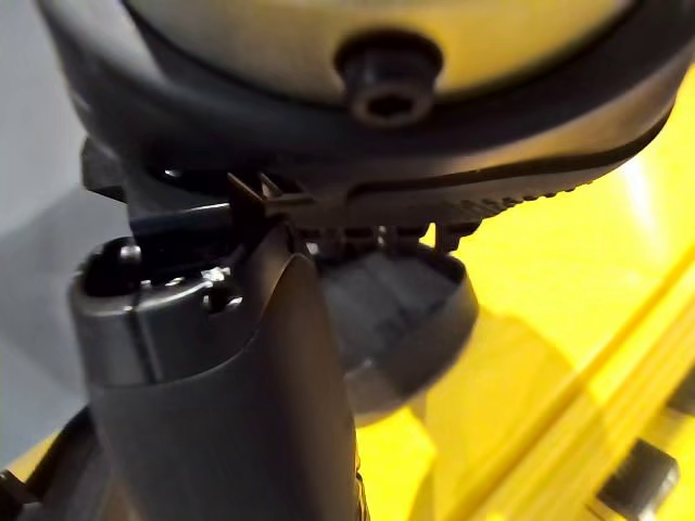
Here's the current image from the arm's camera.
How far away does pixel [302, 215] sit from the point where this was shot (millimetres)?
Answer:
75 mm from the camera.
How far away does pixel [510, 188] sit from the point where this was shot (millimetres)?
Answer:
68 mm from the camera.
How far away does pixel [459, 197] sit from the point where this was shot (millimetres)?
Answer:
70 mm from the camera.
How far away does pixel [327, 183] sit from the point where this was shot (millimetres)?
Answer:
63 mm from the camera.
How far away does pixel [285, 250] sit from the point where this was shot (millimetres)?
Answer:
61 mm from the camera.
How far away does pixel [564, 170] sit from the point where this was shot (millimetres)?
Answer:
65 mm from the camera.
